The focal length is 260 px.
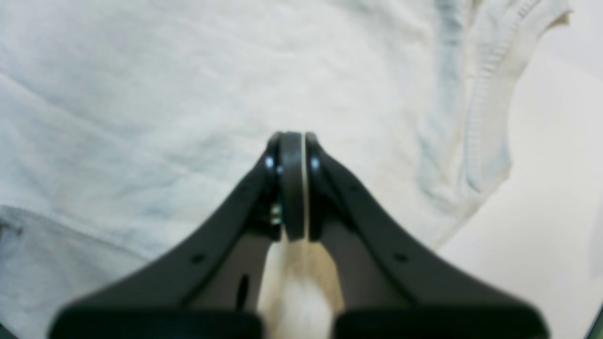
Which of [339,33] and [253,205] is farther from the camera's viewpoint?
[339,33]

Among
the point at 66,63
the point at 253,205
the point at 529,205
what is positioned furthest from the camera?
the point at 529,205

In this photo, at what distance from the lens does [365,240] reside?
6.3 cm

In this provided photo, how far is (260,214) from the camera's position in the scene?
82 mm

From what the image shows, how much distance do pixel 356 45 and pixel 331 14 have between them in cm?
2.1

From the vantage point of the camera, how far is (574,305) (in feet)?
0.630

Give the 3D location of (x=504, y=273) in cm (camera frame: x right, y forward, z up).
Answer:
(13.9, 17.6, -7.1)

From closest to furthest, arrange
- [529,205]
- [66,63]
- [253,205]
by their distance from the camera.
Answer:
[253,205] → [66,63] → [529,205]

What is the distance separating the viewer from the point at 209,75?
13.1 centimetres

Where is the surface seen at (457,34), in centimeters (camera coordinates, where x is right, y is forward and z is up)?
(8.8, 14.6, 7.7)

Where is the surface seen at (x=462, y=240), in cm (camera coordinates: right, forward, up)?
(10.4, 16.6, -4.6)

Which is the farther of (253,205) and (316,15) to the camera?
(316,15)

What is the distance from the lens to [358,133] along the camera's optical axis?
0.479 feet

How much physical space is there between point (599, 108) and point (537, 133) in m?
0.059

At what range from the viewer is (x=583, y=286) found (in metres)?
0.192

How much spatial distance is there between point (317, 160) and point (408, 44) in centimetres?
10.1

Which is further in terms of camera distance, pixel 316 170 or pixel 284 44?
pixel 284 44

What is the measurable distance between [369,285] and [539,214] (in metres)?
0.187

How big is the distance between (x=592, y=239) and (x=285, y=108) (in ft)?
0.810

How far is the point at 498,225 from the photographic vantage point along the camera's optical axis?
0.171 metres

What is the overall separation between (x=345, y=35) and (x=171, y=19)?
0.292 ft

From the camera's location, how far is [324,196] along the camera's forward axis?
87 millimetres

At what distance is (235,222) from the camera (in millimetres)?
69
